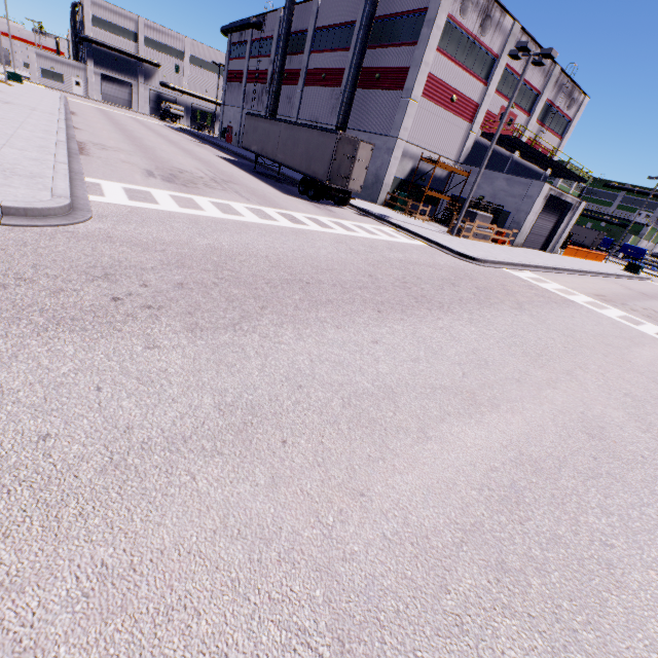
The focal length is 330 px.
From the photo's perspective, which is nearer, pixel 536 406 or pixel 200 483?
pixel 200 483

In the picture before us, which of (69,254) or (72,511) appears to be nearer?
(72,511)

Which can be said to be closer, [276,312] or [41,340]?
[41,340]

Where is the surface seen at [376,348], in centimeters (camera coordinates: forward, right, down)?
(582, 85, 34)

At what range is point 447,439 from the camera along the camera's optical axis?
4.18 meters

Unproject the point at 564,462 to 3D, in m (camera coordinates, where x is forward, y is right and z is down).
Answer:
(4.42, 3.17, 1.79)

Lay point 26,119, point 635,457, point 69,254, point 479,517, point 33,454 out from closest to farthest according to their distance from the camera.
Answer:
1. point 33,454
2. point 479,517
3. point 635,457
4. point 69,254
5. point 26,119

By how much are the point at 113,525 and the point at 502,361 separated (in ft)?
22.3

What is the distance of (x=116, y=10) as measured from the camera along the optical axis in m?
57.7

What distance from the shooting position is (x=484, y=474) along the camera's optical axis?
382 centimetres

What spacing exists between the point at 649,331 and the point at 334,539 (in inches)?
661

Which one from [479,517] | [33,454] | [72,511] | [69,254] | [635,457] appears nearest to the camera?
[72,511]

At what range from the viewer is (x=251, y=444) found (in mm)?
3307

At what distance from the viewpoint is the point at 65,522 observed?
2.31m

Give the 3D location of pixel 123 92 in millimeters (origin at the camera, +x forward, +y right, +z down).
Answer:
(63719, -39725, -45897)

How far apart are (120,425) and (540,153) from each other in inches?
1525

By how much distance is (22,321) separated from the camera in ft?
13.1

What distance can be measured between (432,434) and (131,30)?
8702 centimetres

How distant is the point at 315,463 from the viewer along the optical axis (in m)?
3.32

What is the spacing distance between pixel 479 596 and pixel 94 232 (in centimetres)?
858

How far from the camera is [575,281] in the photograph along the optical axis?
20.7m

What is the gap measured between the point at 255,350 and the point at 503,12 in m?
33.6

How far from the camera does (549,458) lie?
441cm
